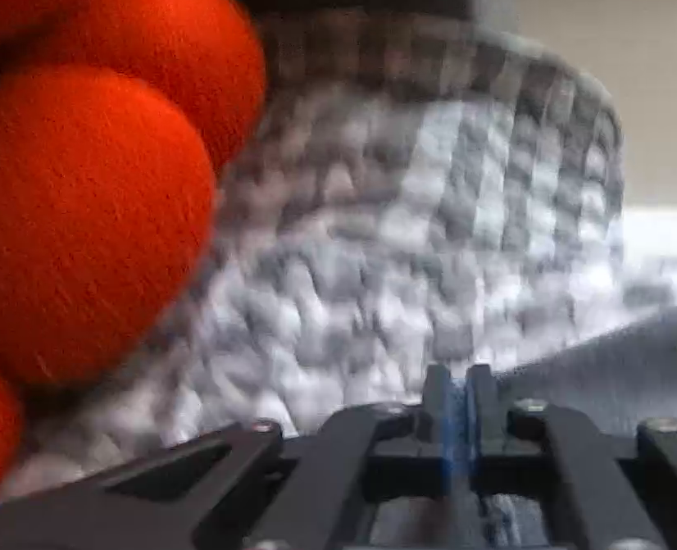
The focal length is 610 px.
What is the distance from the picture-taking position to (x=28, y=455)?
0.644 ft

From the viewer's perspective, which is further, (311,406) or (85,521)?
(311,406)

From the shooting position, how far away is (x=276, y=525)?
0.246 ft

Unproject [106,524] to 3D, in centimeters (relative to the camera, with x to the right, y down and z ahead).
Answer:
(-3.2, 3.3, 7.3)

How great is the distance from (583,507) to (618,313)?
124 millimetres

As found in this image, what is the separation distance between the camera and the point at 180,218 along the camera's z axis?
0.687 ft

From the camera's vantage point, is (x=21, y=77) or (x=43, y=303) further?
(x=21, y=77)

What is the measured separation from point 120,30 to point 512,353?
0.198m

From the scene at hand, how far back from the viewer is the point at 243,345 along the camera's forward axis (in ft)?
0.657

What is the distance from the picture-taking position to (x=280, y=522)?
0.076 meters

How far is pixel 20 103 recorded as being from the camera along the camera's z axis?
19.7cm

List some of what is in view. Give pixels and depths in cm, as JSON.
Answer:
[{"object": "quilt", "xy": [396, 231], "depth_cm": 23.7}]

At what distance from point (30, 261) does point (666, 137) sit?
0.930 meters

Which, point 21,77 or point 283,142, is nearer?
point 21,77

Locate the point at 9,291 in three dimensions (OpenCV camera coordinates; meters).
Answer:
(-0.107, 0.007, 0.178)

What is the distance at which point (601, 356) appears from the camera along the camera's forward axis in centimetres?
16.2

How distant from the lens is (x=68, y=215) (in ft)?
0.606

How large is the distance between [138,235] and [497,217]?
154 millimetres
